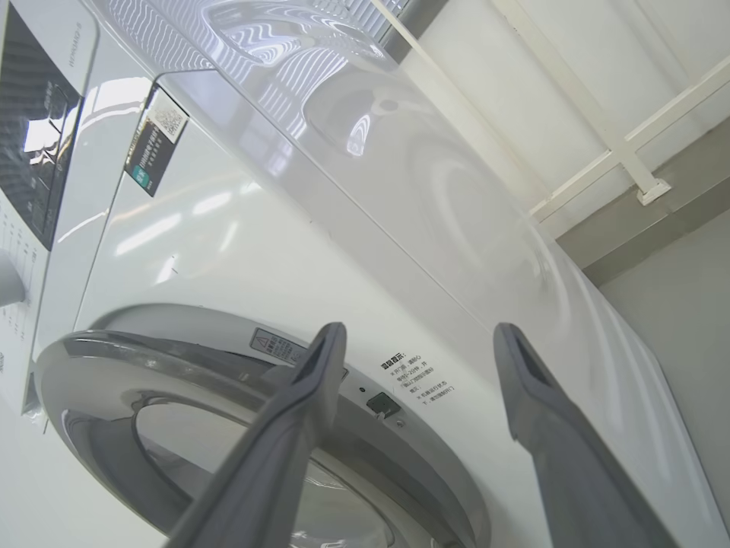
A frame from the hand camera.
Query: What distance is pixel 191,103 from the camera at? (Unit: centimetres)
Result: 20.3 cm
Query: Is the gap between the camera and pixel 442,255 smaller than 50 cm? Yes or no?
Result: yes
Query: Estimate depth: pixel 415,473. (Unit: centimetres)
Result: 22.6 cm
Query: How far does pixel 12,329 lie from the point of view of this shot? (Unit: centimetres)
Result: 39.3 cm
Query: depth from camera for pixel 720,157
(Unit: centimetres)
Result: 65.2 cm
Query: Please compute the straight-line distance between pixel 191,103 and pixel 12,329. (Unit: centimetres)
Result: 34.9 cm
